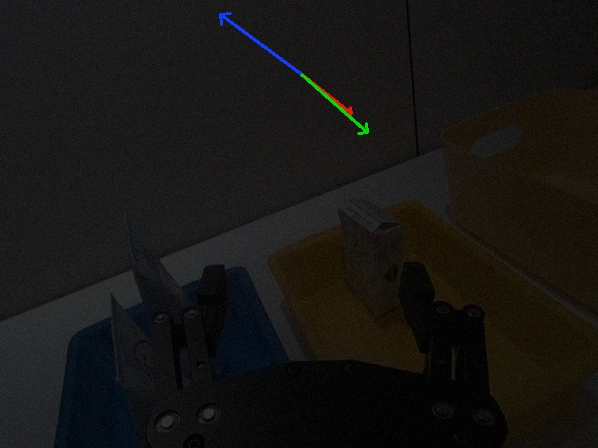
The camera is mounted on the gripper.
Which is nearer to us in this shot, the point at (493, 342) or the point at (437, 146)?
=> The point at (493, 342) is closer to the camera.
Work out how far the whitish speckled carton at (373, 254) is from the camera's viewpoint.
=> The whitish speckled carton at (373, 254) sits about 382 mm away.
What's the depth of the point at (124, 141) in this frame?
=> 498 mm or so.
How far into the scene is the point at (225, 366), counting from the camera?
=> About 417 mm from the camera.
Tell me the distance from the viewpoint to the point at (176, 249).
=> Somewhere near 595 mm.
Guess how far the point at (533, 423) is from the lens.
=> It's about 305 mm away.
